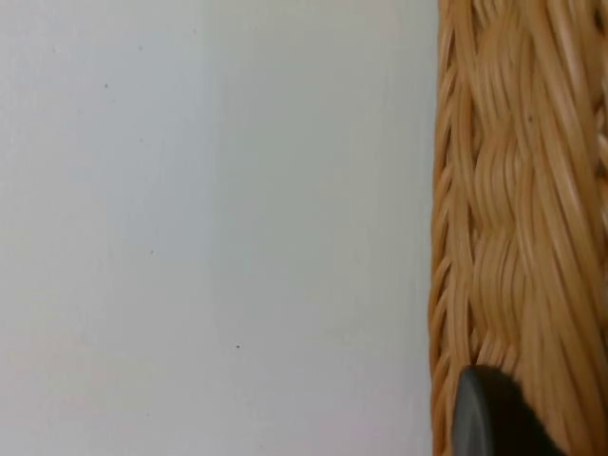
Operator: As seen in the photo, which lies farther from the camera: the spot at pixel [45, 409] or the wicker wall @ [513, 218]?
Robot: the spot at pixel [45, 409]
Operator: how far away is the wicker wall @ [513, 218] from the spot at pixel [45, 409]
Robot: 11.8 cm
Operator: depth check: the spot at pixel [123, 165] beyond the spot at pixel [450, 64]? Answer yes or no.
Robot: yes
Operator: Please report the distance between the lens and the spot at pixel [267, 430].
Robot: 16.4 cm
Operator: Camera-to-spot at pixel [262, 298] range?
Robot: 16.3 cm
